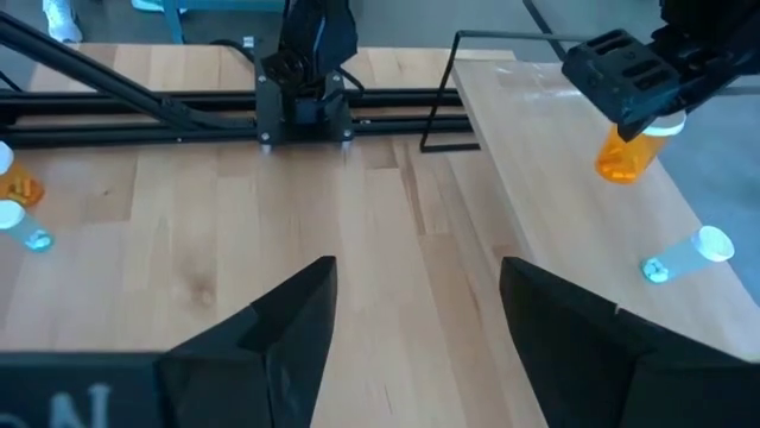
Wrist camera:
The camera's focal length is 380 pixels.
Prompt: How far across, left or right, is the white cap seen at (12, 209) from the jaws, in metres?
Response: Left by 0.354 metres

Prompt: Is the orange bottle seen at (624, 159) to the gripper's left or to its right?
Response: Right

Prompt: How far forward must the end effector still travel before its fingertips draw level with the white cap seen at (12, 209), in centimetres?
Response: ~23.4 centimetres

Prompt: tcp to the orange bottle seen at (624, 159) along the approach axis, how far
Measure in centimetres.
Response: ~22.6 centimetres

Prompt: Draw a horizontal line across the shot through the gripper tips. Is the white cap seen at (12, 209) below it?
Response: No

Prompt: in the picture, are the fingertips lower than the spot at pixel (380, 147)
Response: Yes

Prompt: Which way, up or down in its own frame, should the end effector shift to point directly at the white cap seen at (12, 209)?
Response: Down

